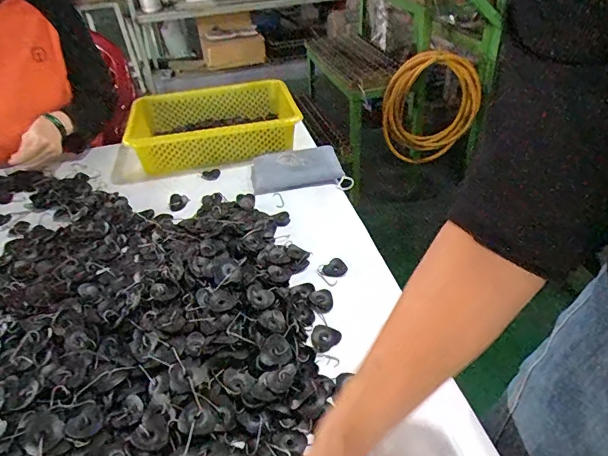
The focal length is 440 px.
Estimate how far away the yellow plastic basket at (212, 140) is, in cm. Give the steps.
Edge pixels: (122, 141), (302, 115)
Real size: about 40.1 cm
Size in the image = sqrt((302 - 122)^2 + (141 - 115)^2) = 182 px
Distance = focal length * real size / size in the image = 440 * 40.1 / 182 = 96.9 cm
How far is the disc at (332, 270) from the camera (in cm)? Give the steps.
Edge pixels: (342, 260), (323, 280)
Real size: about 4.1 cm
Size in the image = sqrt((342 - 323)^2 + (280 - 260)^2) = 28 px
Distance = focal length * real size / size in the image = 440 * 4.1 / 28 = 64.4 cm
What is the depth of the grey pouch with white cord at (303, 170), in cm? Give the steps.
Edge pixels: (250, 176), (340, 163)
Real size: about 17.4 cm
Size in the image = sqrt((340 - 250)^2 + (176 - 163)^2) = 91 px
Distance = focal length * real size / size in the image = 440 * 17.4 / 91 = 84.1 cm
